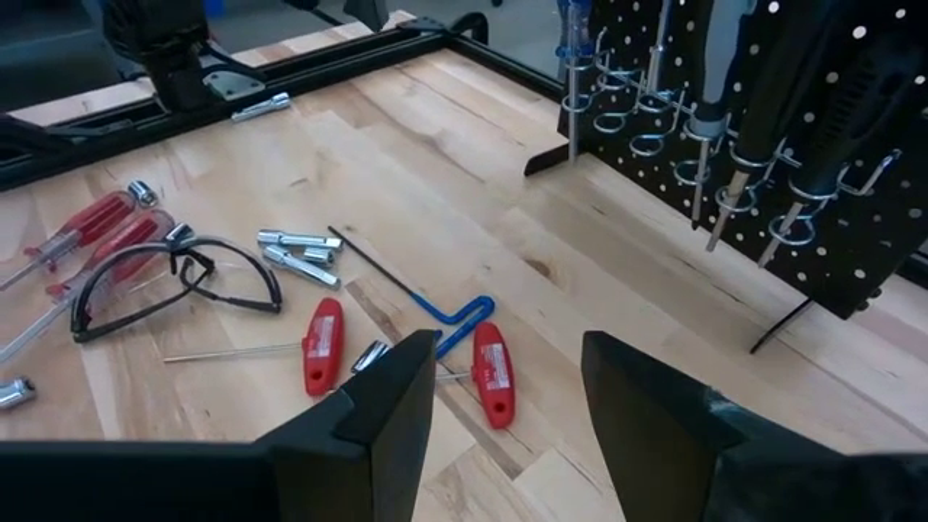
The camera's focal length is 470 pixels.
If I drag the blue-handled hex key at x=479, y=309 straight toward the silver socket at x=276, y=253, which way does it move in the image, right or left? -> left
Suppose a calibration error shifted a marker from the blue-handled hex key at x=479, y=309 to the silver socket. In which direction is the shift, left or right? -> left
